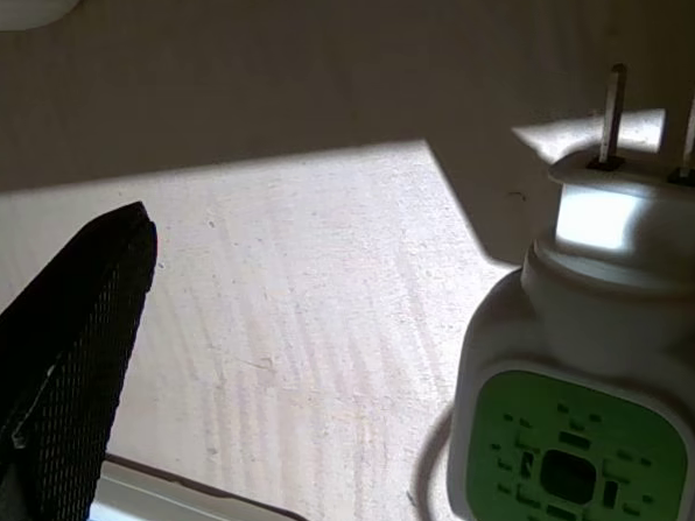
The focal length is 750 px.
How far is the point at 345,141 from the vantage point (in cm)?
22.1

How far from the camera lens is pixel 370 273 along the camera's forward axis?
0.753 ft

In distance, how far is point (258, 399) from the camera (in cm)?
27.1

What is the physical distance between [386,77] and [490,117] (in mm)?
32

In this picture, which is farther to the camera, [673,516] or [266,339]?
[266,339]

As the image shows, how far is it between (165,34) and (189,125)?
0.03 m

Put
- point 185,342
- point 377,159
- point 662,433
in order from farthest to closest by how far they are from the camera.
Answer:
1. point 185,342
2. point 377,159
3. point 662,433

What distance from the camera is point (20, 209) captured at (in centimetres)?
31.8

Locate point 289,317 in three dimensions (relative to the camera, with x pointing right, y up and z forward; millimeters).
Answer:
(-19, -19, 252)

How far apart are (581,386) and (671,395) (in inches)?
0.54

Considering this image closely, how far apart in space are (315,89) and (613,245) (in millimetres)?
125

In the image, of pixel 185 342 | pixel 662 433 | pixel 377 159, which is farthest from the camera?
pixel 185 342

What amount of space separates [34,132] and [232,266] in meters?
0.10

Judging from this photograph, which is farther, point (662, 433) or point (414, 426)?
point (414, 426)

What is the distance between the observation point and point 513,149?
19.5 centimetres

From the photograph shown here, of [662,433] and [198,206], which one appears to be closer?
[662,433]

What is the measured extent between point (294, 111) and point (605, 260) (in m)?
0.13

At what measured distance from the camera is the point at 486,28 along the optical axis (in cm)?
18.9

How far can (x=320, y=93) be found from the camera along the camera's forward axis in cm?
22.1

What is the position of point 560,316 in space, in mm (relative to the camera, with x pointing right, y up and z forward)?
(35, -9, 124)

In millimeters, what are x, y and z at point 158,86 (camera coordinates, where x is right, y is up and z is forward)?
(-64, 58, 256)

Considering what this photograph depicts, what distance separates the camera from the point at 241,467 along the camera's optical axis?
0.29 meters

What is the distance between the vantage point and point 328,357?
9.76 inches
